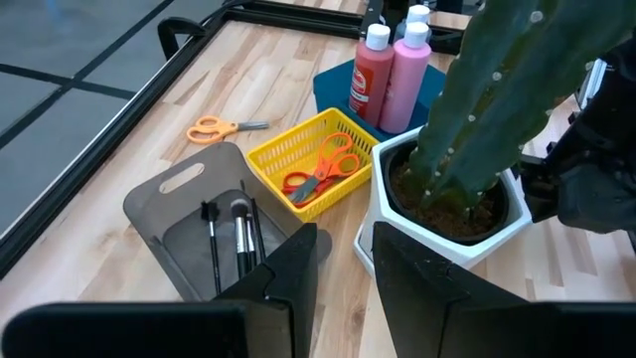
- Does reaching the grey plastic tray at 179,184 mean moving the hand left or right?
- Left
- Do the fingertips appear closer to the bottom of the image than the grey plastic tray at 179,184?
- Yes
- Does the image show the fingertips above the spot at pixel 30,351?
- Yes
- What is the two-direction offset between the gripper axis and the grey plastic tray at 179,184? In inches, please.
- Left by 7.2in, down by 3.2in
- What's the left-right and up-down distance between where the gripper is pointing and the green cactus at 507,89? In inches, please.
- Right by 3.6in, up by 1.7in
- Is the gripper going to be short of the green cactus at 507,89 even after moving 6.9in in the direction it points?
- No
